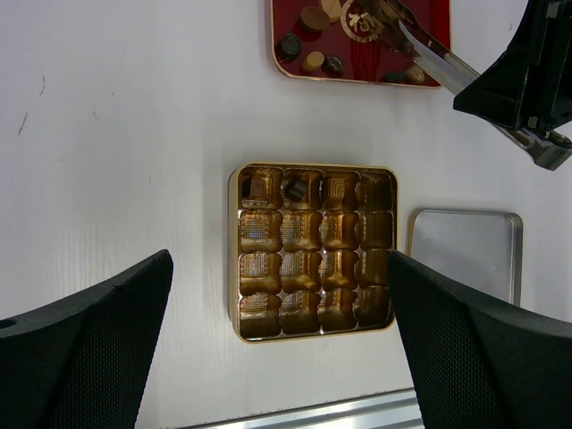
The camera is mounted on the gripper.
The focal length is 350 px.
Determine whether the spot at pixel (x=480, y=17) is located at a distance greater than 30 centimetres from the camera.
Yes
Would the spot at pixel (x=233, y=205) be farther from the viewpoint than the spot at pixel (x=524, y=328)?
Yes
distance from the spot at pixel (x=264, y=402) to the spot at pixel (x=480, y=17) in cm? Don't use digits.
Fifty-eight centimetres
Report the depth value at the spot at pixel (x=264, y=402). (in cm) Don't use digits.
Forty-one centimetres
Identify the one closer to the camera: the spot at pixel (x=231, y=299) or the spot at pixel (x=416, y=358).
The spot at pixel (x=416, y=358)
